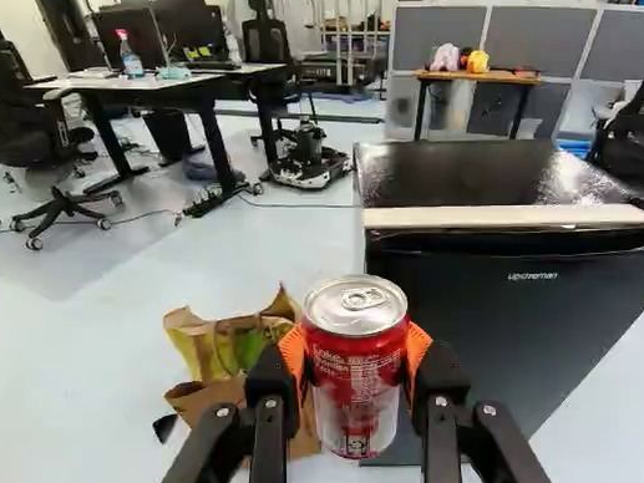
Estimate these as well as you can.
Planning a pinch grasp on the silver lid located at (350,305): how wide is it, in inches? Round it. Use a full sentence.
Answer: The physical width of the silver lid located at (350,305) comes out to 2 in.
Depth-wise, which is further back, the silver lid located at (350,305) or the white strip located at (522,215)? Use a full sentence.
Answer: Between the silver lid located at (350,305) and the white strip located at (522,215), the greater distance from the camera belongs to the white strip.
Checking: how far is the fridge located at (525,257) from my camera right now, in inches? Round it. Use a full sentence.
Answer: The depth of the fridge located at (525,257) is 16 in.
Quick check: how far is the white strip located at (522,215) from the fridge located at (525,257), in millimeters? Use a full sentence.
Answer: The Euclidean distance from the white strip located at (522,215) to the fridge located at (525,257) measures 62 mm.
